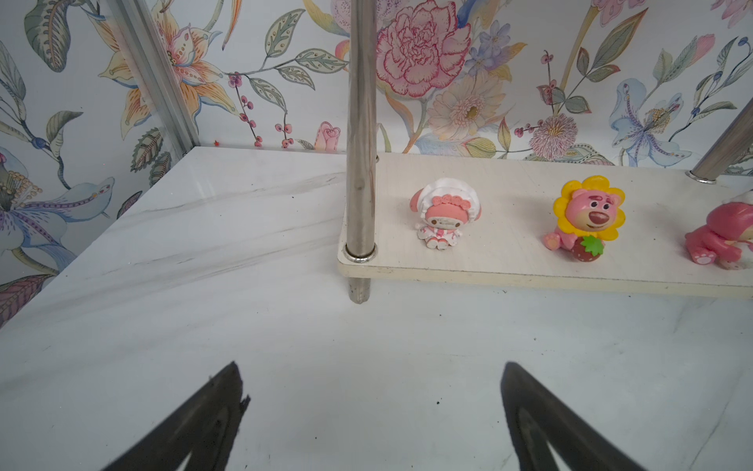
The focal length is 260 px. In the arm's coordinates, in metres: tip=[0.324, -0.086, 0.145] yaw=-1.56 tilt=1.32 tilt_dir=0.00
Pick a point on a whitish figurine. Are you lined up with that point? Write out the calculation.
Whitish figurine: at (448, 205)
Spot straight below the gripper: (361, 463)
Offset right in the picture ~ 0.061 m
Offset up in the picture ~ 0.133 m
Picture right, in the arm's axes = (cos(yaw), sin(yaw)) = (cos(-1.56), sin(-1.56)) = (0.011, -1.000)
Picture up, in the arm's axes = (-sin(yaw), cos(yaw)) = (1.000, 0.011)
Move = offset right * picture right + offset up * picture up = 0.061 * (0.011, -1.000) + 0.133 * (1.000, 0.011) = (0.134, -0.060) m
Goal = tip + move = (0.324, -0.086) + (0.134, -0.060) = (0.458, -0.146) m
Distance to move = sqrt(0.134**2 + (-0.060)**2) = 0.147 m
Lined up (within 0.02 m)? 0.147 >= 0.02, so no
